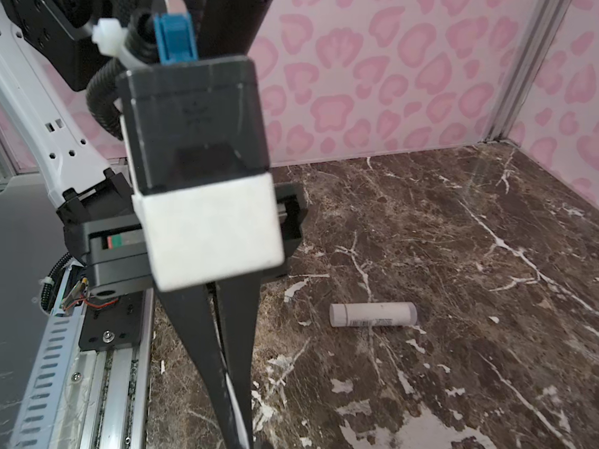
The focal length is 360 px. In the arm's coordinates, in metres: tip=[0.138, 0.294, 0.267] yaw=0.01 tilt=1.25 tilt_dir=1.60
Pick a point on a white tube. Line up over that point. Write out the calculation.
White tube: pixel (373, 314)
Going straight down, the gripper lands: below the image
Gap right in the image ≈ 0.139 m
Gap up in the image ≈ 0.196 m
Image right, in the arm's axes = (cos(yaw), sin(yaw)) = (cos(0.01), sin(0.01)) = (1.000, 0.010)
Image up, in the arm's axes = (-sin(yaw), cos(yaw)) = (-0.010, 1.000)
Move = gap right × image right + gap up × image up = 0.139 × (1.000, 0.010) + 0.196 × (-0.010, 1.000) = (0.137, 0.197) m
Goal = tip + move = (0.138, 0.294) + (0.137, 0.197) = (0.275, 0.491) m
Distance to move = √(0.137² + 0.197²) = 0.240 m
Lined up before moving (within 0.02 m)? 0.240 ≥ 0.02, so no
